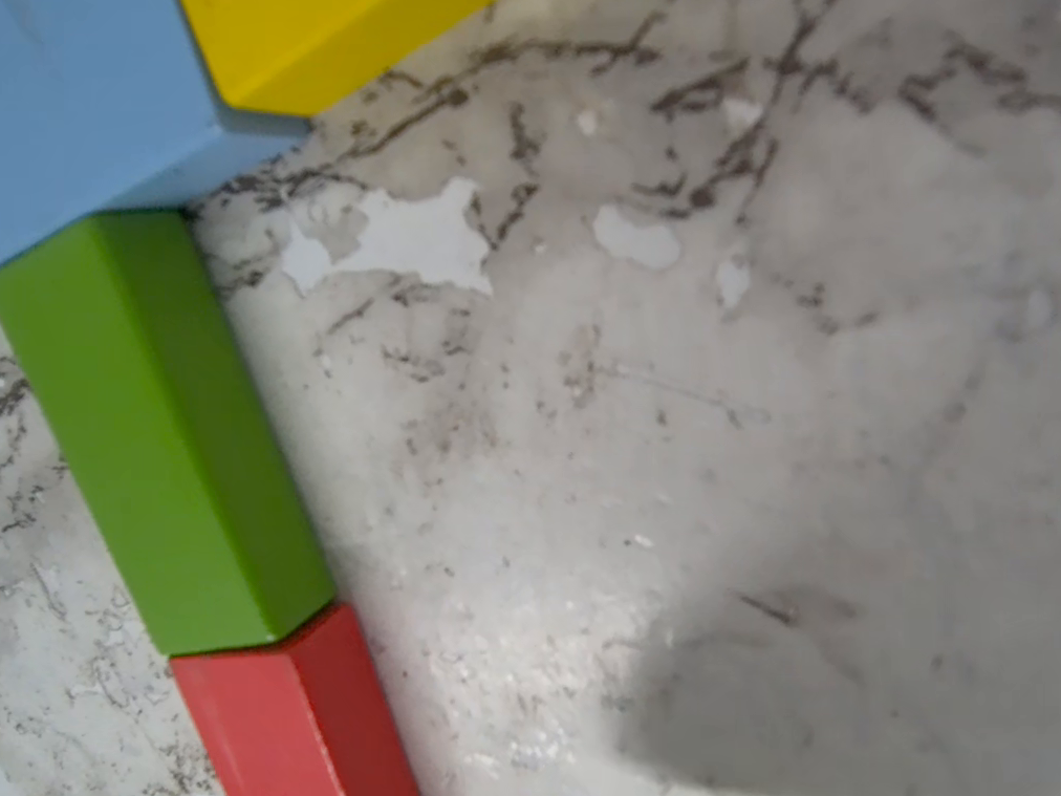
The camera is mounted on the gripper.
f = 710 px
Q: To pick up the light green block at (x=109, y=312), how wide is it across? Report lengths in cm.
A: About 3.2 centimeters.
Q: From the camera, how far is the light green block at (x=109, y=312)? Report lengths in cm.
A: Around 9.6 centimeters.
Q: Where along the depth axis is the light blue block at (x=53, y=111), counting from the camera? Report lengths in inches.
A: 3.5 inches or so.
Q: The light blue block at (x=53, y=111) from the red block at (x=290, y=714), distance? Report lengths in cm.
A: It comes to 8.3 centimeters.
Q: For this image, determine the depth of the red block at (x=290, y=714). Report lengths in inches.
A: Close to 4.3 inches.
